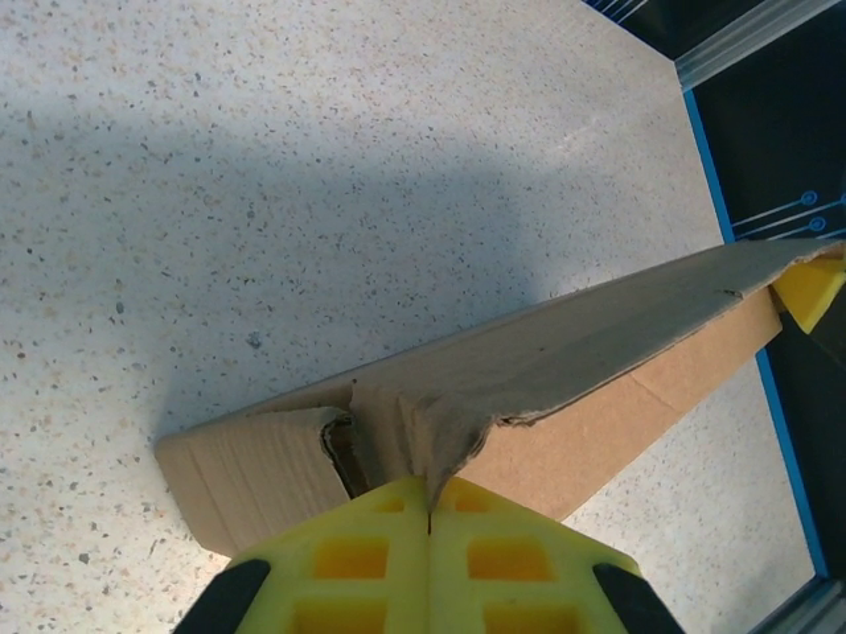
[request] how much to move the arm left or right and up or down so it lines up with the box located at (595, 358)
Report lengths in cm. Count right and down as positive.
[reply] [+4.0, -0.7]
[request] Suppose you drive the end effector forward by 2cm. Would you still come up short of the box located at (595, 358)? Yes or no?
[reply] yes
